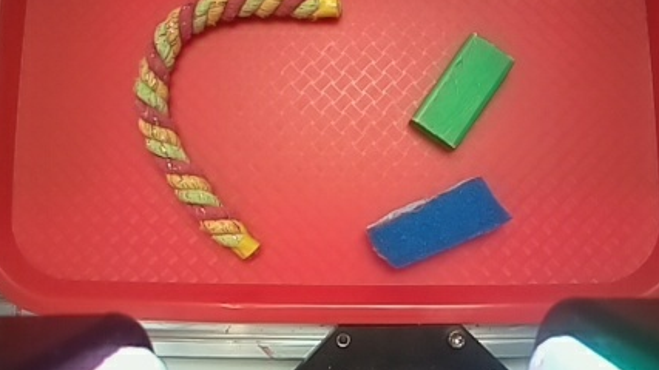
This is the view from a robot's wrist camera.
Q: Suppose a camera move to centre the blue sponge is too small. Which side of centre will the blue sponge still be on, right or left?
A: Right.
Q: If you cut the picture in two and binned the half with the light green block at x=462, y=91, which half, right or left, did you bin?
A: Right.
Q: Which side edge of the image is the blue sponge close to, left or right?
A: Right.
